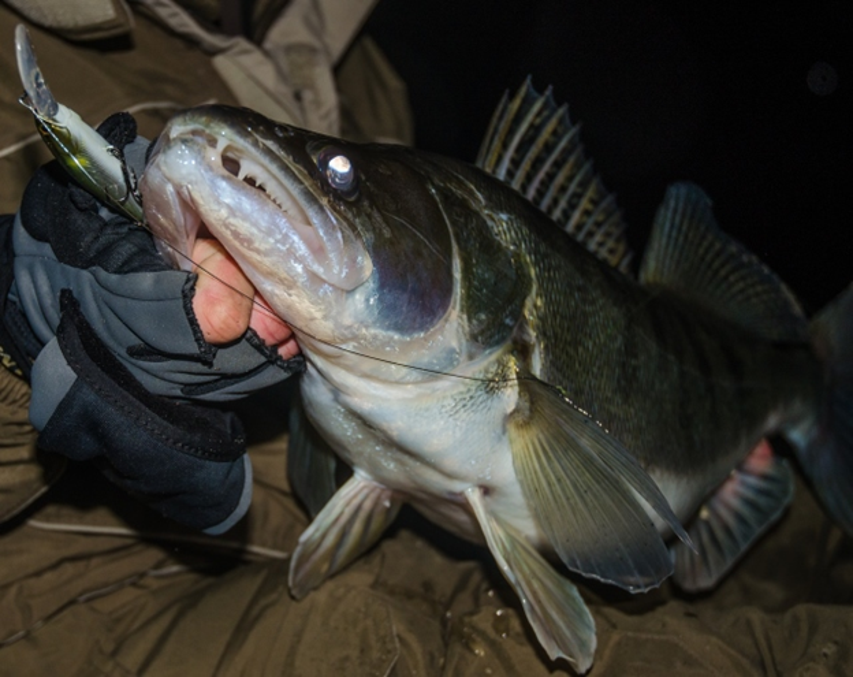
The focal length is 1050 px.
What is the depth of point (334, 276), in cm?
41.8
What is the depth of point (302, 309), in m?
0.42
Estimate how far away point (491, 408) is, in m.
0.50
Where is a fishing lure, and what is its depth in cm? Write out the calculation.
Pixel: (75, 138)
Edges: (15, 29), (138, 222)
Size in the image = √((138 - 15)² + (222 - 29)²) = 229 px
True size ≈ 9.0 cm
Distance = focal length · true size / size in the image = 1050 · 9.0 / 229 = 41.3 cm
